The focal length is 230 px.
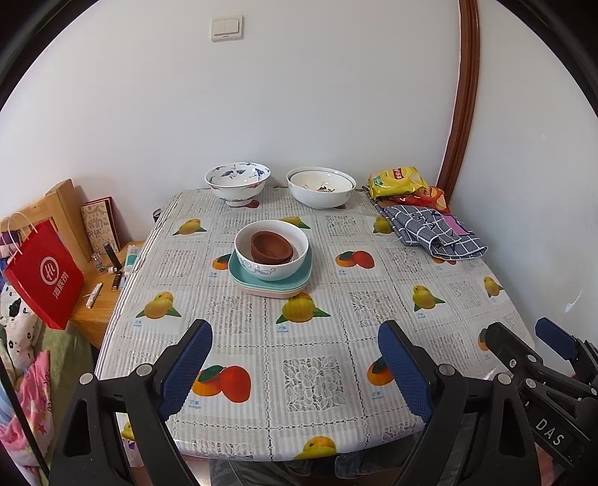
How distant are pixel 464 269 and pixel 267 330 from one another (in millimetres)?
490

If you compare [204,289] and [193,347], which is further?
[204,289]

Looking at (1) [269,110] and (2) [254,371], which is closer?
(2) [254,371]

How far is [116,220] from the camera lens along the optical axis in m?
0.689

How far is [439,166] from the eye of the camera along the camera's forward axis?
721 mm

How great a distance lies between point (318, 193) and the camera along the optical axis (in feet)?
1.779

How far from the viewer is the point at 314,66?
19.04 inches

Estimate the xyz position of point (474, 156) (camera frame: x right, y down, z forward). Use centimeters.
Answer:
(63.9, -36.9, 57.0)

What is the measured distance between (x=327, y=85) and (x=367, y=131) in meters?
0.199

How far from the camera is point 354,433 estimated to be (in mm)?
223

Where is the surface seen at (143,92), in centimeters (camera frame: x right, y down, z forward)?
(-46.1, -50.9, 44.0)

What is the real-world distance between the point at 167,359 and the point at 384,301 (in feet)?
1.237

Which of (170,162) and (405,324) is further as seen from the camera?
(170,162)

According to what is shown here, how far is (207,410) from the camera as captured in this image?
0.234 m

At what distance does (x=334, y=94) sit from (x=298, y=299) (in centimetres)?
59.3

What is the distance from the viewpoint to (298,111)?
577mm

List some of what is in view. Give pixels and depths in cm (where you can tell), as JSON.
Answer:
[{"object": "red paper bag", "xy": [45, 276]}, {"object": "wooden side table", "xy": [100, 310], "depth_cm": 49.6}, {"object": "blue-painted footed bowl", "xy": [238, 183]}, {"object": "folded checked cloth", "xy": [433, 232]}, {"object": "small brown bowl", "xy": [271, 246], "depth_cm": 39.1}]

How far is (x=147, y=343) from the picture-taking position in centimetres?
29.0
